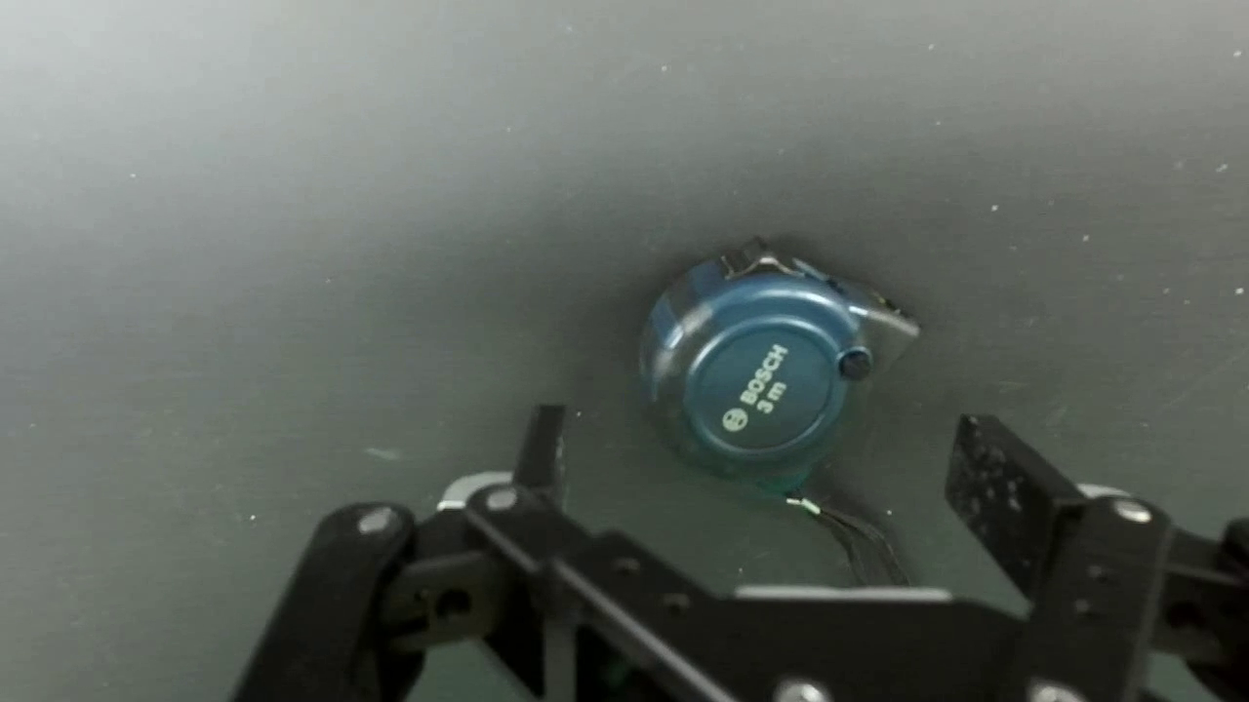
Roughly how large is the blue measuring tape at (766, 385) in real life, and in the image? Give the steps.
Physical span ≈ 6.2 cm
Opposite edges: (680, 456), (822, 272)
Span in pixels = √((822 - 680)² + (456 - 272)²) = 232 px
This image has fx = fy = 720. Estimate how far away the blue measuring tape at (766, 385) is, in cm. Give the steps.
Distance = focal length × physical span / span in pixels = 720 × 6.2 / 232 = 19.2 cm
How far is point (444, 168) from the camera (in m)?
0.192
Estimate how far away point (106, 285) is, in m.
0.202
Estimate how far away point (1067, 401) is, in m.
0.226
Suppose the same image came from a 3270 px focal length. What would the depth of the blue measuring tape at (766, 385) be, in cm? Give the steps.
Distance = focal length × physical span / span in pixels = 3270 × 6.2 / 232 = 87.4 cm
